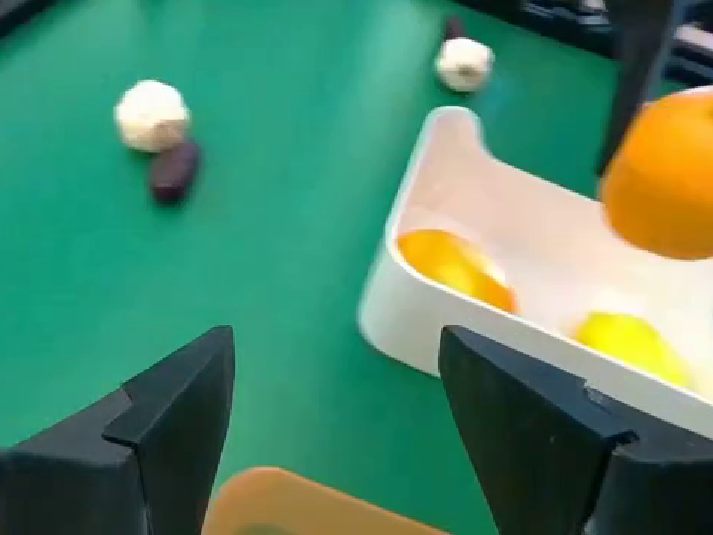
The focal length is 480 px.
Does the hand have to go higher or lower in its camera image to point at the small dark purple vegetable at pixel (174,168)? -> up
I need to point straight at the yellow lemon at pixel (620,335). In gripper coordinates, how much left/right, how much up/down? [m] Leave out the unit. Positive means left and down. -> -0.164, 0.064
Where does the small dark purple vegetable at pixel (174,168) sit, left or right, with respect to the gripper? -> left
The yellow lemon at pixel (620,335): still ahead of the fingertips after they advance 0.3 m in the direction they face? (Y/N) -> N
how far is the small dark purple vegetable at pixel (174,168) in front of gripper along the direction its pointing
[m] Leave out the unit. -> 0.207
